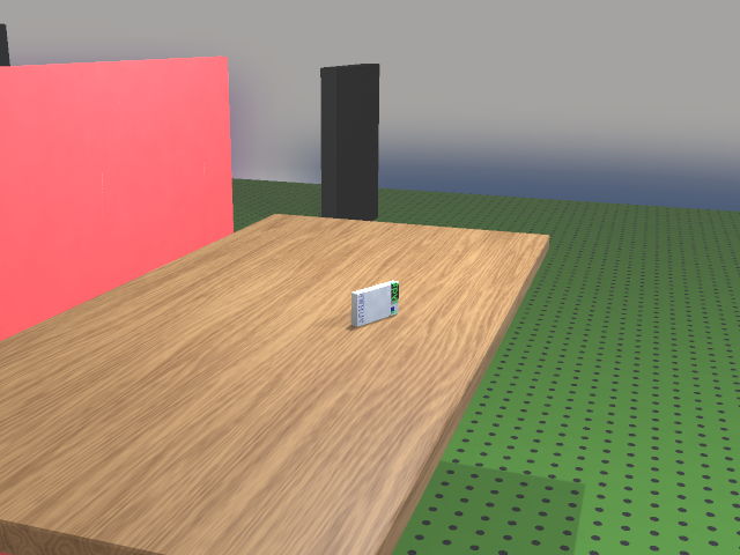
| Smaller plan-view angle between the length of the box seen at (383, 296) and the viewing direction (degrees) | 43 |
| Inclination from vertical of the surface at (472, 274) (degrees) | 90 |
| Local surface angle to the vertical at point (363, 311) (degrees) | 0 |
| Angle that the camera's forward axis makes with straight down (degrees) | 74 |
